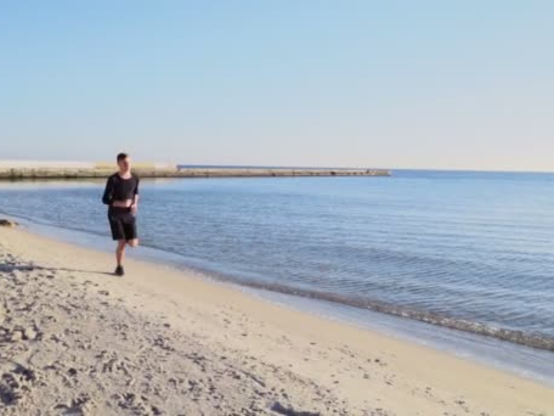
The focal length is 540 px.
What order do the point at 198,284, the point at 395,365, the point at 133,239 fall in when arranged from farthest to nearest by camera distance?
the point at 198,284, the point at 133,239, the point at 395,365

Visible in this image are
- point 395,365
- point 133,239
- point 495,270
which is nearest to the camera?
point 395,365

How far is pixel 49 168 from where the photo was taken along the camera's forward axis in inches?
2957

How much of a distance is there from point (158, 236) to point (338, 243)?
5974 mm

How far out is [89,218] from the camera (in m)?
23.3

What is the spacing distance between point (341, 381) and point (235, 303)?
13.2ft

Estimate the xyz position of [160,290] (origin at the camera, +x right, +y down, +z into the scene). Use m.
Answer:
(-1.88, 1.33, 8.73)

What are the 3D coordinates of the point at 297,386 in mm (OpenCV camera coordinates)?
(170, 1521, 4644)

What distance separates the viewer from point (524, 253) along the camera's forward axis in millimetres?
16854

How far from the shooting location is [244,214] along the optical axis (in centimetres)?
2728

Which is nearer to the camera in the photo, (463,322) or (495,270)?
(463,322)

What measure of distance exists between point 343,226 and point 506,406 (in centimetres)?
1764

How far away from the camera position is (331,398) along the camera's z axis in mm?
4464

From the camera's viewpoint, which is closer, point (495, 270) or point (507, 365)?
point (507, 365)

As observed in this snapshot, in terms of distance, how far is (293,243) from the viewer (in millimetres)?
17288

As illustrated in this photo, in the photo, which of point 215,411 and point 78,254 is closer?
point 215,411

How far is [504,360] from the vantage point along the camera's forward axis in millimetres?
7251

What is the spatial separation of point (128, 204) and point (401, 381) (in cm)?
498

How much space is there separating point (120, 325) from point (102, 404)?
1975 millimetres

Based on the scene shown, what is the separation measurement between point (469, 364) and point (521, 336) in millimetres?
1980

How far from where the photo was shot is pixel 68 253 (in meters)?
12.1

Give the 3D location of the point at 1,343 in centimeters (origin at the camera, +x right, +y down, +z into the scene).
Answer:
(-262, 129, 509)

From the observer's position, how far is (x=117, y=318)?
6210 millimetres
